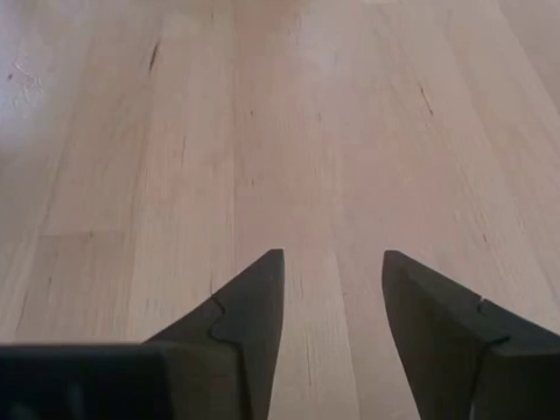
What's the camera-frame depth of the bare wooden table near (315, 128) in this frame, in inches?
8.3
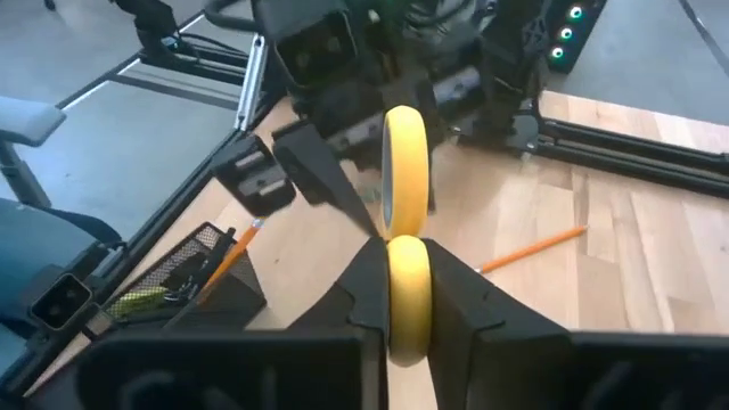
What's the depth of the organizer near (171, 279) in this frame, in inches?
14.3
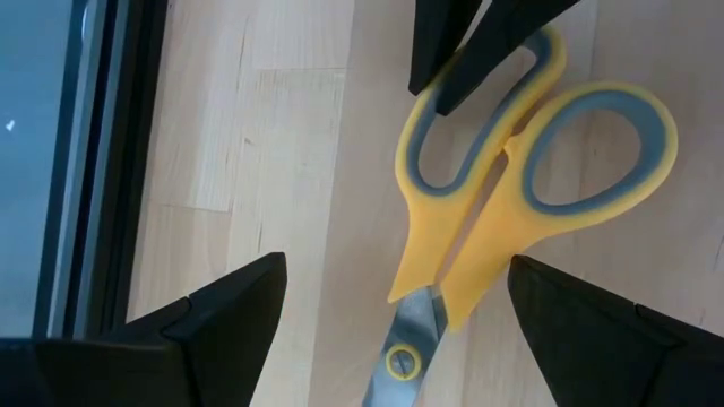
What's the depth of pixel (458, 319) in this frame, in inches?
4.4
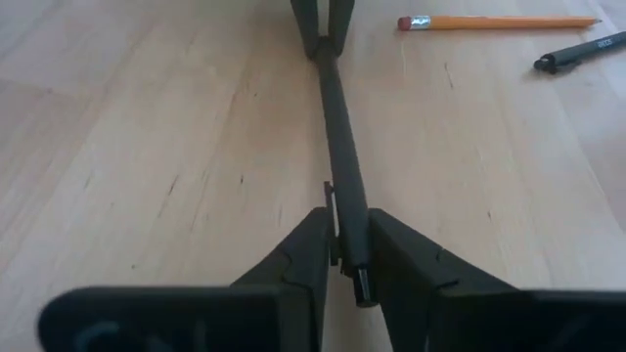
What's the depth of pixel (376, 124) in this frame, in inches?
6.0
